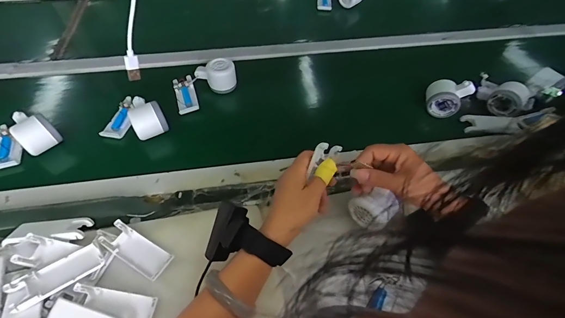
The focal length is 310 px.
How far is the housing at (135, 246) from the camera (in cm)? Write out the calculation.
Opposite edges: (100, 236), (158, 276)
Real size ≈ 9.7 cm
Size in the image = √((158 - 100)² + (276 - 236)²) = 70 px
Depth = focal length × real size / size in the image = 310 × 9.7 / 70 = 43.0 cm
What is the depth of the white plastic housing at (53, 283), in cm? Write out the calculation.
Opposite edges: (8, 307), (104, 259)
Real size ≈ 13.5 cm
Size in the image = √((104 - 8)² + (307 - 259)²) = 107 px
Depth = focal length × real size / size in the image = 310 × 13.5 / 107 = 39.1 cm
